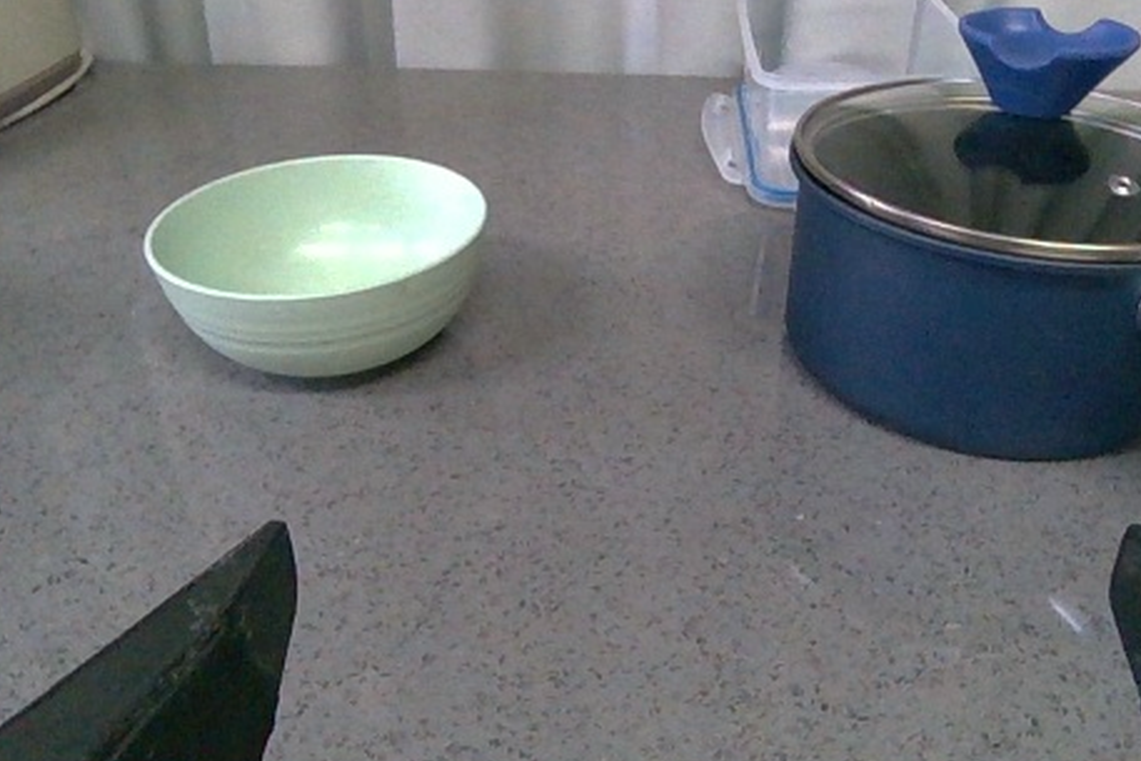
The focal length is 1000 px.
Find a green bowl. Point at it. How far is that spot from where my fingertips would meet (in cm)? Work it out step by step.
Where the fingertips would meet: pixel (680, 549), depth ≈ 10.0 cm
Green bowl: pixel (315, 265), depth ≈ 45.2 cm
Ahead = object depth - fingertip depth = 45.2 - 10.0 = 35.2 cm
Right of the fingertips ≈ -13.8 cm
Down from the fingertips ≈ -5.0 cm
Distance = √(ahead² + right² + down²) = √(35.2² + (-13.8)² + (-5.0)²) = 38.1 cm
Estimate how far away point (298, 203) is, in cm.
44.8
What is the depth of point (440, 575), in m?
0.310
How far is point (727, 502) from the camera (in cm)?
33.9
